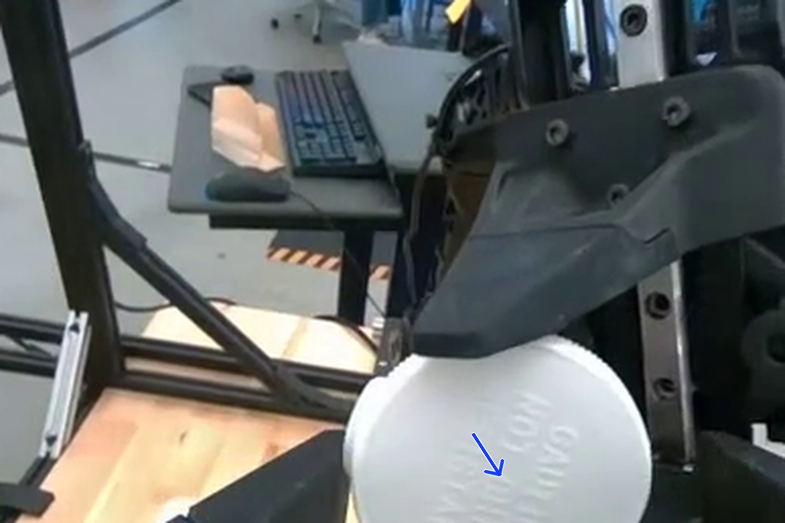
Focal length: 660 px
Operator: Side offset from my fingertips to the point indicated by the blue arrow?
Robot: 0.6cm left
